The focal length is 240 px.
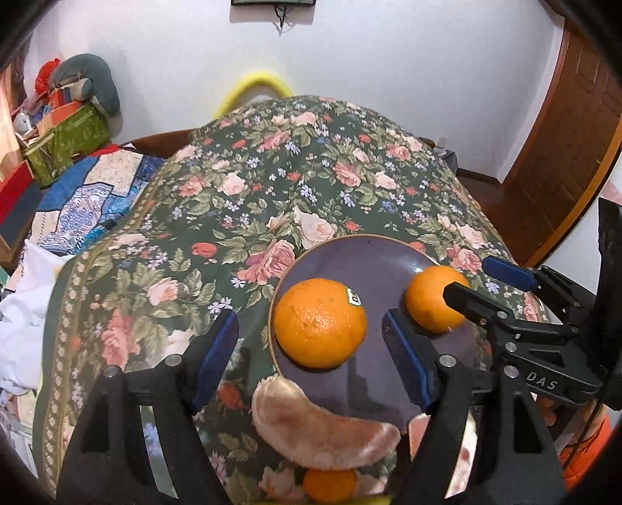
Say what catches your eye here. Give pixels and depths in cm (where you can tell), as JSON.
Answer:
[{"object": "stickered orange", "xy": [320, 323], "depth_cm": 14.5}, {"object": "dark purple plate", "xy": [366, 256], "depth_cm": 23.9}, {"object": "wooden door", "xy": [564, 155]}]

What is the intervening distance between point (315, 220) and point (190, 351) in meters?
0.225

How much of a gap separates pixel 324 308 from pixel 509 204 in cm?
228.3

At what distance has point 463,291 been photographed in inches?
5.12

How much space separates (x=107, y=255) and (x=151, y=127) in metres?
1.345

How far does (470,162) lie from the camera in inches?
62.42

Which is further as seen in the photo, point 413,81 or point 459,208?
point 413,81

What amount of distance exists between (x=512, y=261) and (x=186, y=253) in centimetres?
47.7

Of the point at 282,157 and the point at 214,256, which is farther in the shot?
the point at 282,157

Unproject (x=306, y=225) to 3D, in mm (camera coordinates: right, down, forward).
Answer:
(-6, -28, 267)

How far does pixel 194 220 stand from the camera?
29.0 centimetres

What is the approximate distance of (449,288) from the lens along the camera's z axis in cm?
14.1

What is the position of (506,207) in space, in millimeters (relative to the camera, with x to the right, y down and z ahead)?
(1709, -379, 1555)

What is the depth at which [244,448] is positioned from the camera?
0.123 m

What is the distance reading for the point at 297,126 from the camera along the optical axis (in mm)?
397

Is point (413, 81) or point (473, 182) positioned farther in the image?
point (473, 182)

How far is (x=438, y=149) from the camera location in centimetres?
140.0

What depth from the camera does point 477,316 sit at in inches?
4.49
